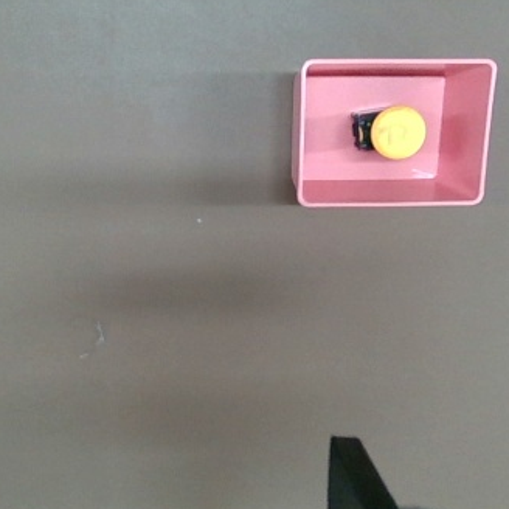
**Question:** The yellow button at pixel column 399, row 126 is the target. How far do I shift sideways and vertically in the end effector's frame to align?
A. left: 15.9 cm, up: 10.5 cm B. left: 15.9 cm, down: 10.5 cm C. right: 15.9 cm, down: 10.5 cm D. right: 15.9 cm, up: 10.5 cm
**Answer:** D

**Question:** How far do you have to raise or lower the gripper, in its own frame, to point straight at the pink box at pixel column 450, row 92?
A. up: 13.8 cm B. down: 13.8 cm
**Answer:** A

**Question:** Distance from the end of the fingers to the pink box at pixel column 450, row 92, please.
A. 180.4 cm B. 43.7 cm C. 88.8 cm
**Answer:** B

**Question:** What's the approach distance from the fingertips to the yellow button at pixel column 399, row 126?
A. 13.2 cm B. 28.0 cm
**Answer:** B

